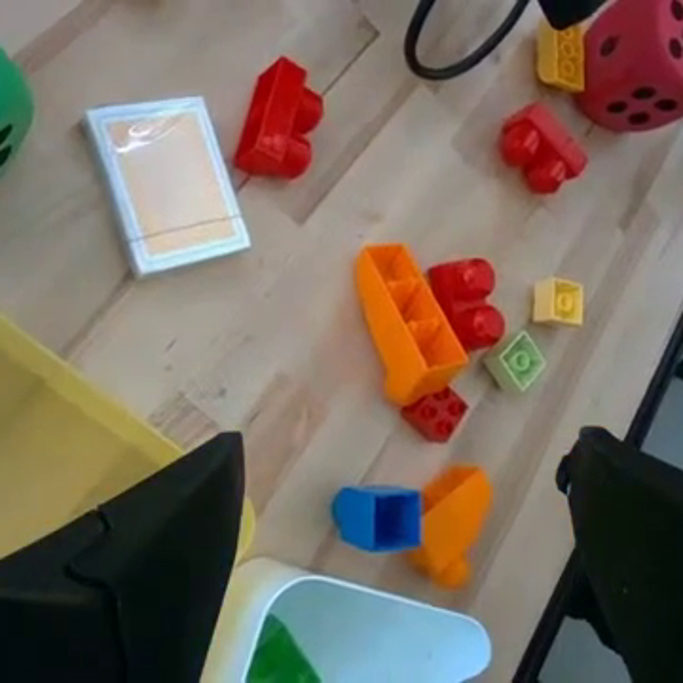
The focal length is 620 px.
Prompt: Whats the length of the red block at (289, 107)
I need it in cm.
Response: Roughly 6.9 centimetres.

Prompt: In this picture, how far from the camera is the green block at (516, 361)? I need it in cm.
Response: Looks like 43.8 centimetres.

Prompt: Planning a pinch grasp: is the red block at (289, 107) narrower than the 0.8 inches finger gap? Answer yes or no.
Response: no

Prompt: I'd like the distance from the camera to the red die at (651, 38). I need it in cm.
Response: Somewhere near 45.7 centimetres.

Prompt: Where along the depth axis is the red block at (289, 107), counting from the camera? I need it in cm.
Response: 35.9 centimetres.

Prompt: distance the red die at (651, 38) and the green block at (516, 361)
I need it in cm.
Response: Looks like 26.5 centimetres.

